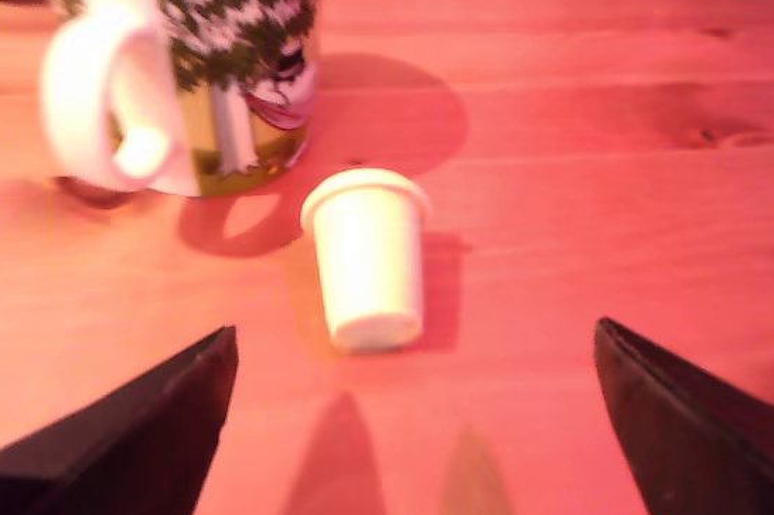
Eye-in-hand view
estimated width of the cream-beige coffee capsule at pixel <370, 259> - 2.7 centimeters.
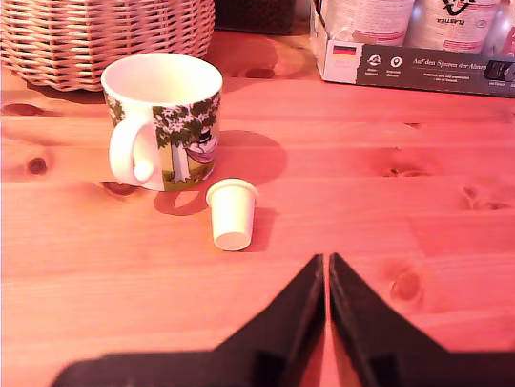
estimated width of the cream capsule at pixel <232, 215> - 2.7 centimeters.
